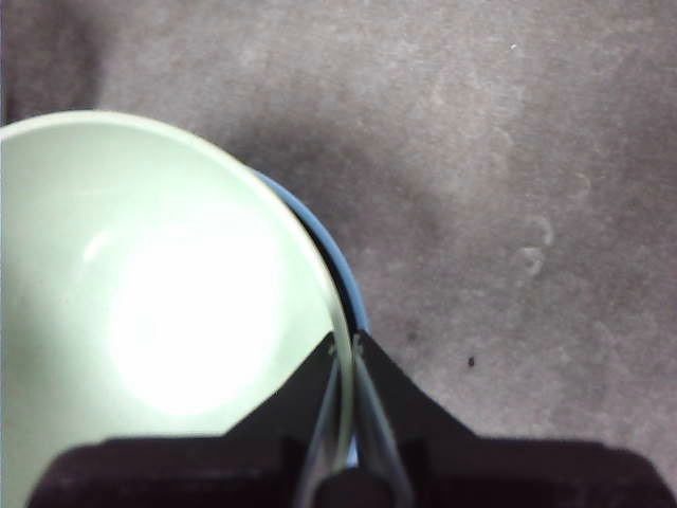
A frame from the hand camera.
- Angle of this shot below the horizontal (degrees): 78
